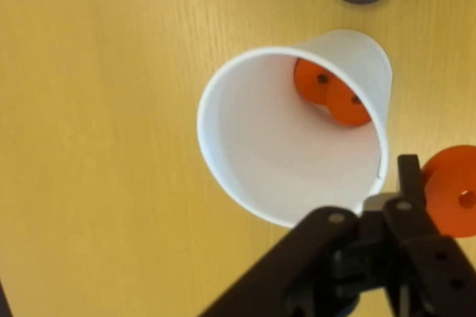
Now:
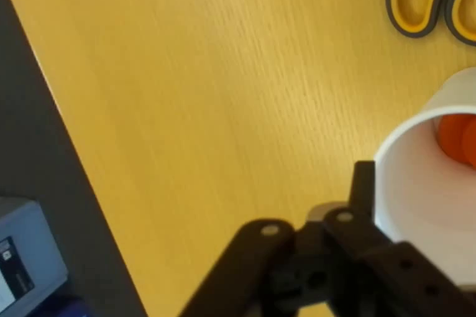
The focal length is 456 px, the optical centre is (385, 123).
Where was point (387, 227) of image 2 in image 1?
[214, 148]
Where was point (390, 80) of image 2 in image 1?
[267, 21]
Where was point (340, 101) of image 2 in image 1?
[215, 33]
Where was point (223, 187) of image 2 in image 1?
[83, 102]
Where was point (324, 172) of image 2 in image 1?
[191, 103]
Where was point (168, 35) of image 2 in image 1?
out of view
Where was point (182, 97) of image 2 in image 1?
out of view
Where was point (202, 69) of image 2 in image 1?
out of view
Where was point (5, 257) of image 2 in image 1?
out of view
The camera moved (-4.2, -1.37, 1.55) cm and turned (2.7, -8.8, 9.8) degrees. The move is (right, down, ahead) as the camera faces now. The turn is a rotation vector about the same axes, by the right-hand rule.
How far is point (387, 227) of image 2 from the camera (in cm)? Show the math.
In image 1: (214, 148)
Lens distortion: small
Corrected for the turn = (214, 148) rotated by (-2.7, 8.8, -9.8) degrees = (297, 190)
Shift in x = 297 − 387 = -90 px
Pixels from centre = 297 − 385 = -88 px
Depth = (focal length × move right − pixels from centre × move ahead) / shift = (456 × (-4.2) − (-88) × 1.55) / (-90) = (-1915.2 − (-136.4)) / (-90) = -1778.8 / (-90) = 19.8 cm
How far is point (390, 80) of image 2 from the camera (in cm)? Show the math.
In image 1: (267, 21)
Lens distortion: small
Corrected for the turn = (267, 21) rotated by (-2.7, 8.8, -9.8) degrees = (327, 61)
Shift in x = 327 − 390 = -63 px
Pixels from centre = 327 − 385 = -58 px
Depth = (focal length × move right − pixels from centre × move ahead) / shift = (456 × (-4.2) − (-58) × 1.55) / (-63) = (-1915.2 − (-89.9)) / (-63) = -1825.3 / (-63) = 29.0 cm
